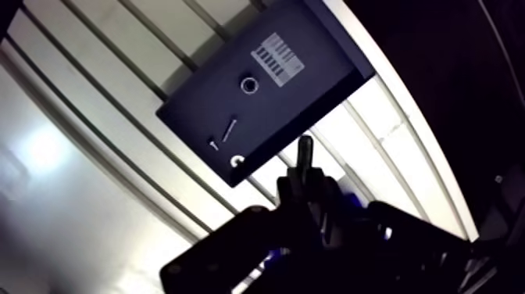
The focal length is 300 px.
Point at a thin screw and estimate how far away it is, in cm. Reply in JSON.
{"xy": [227, 130], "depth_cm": 34.0}
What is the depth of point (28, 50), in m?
0.300
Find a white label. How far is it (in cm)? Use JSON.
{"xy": [280, 57], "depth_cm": 30.9}
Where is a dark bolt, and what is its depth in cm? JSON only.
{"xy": [305, 152], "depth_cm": 17.4}
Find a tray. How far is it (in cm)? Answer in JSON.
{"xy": [312, 73], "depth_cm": 31.7}
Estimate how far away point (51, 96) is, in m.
0.328
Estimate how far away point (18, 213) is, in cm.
39.4
